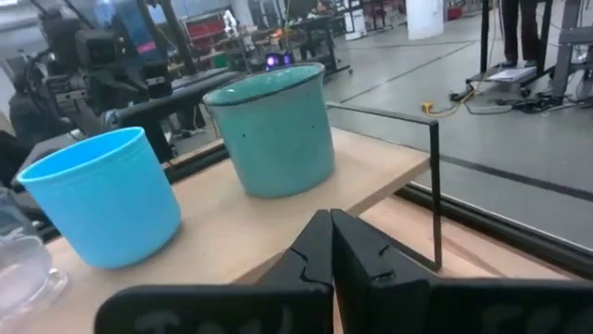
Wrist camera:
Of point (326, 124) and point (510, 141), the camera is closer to point (326, 124).
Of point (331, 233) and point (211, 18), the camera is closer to point (331, 233).
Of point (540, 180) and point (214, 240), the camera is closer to point (214, 240).
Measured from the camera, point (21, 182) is 19.9 cm away.
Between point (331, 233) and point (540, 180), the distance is 207.0 cm.
